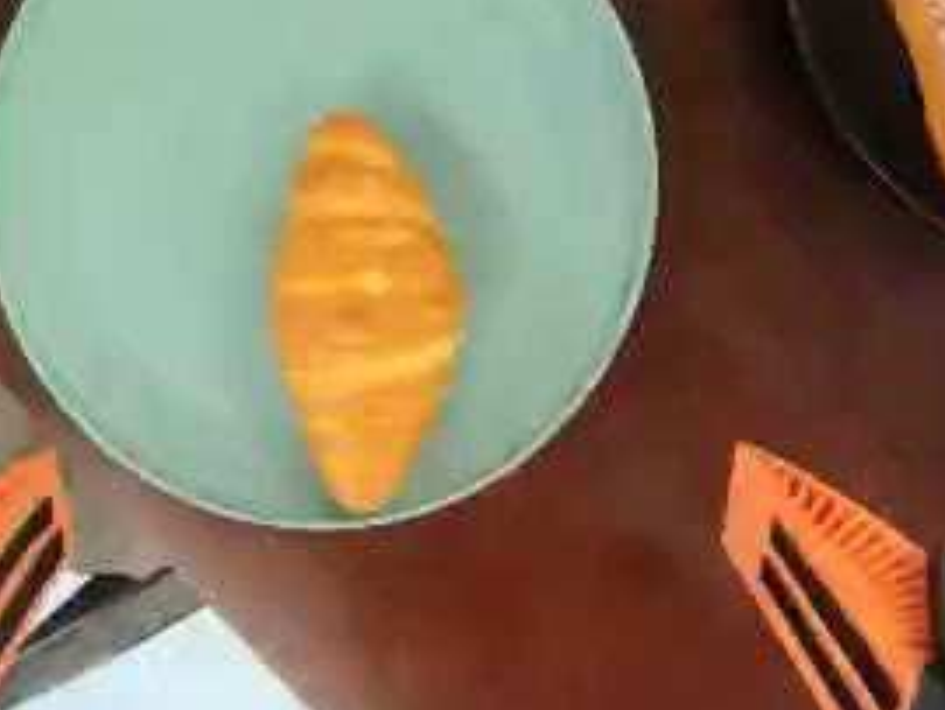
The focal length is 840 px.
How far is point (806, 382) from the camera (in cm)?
31.3
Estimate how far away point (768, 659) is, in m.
0.327
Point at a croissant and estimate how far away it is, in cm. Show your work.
Position in the image: (369, 299)
Endpoints: (365, 120), (365, 508)
Apparent size = 508 − 120 = 388 px
Real size ≈ 14.2 cm
Depth = focal length × real size ÷ apparent size = 840 × 14.2 ÷ 388 = 30.7 cm
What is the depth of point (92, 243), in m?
0.334
